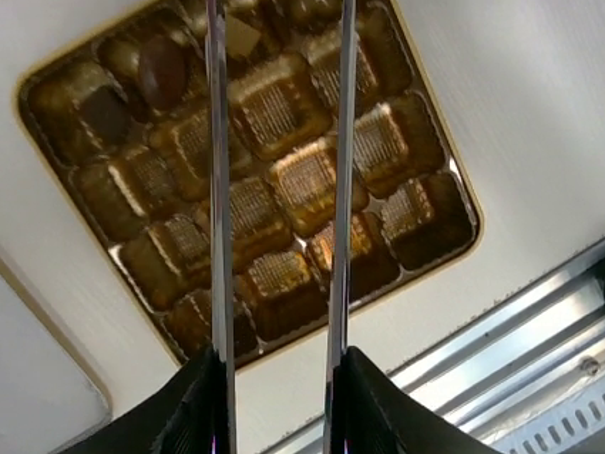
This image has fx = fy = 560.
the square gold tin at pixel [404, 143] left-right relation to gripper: right
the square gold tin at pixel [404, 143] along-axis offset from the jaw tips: 7 in
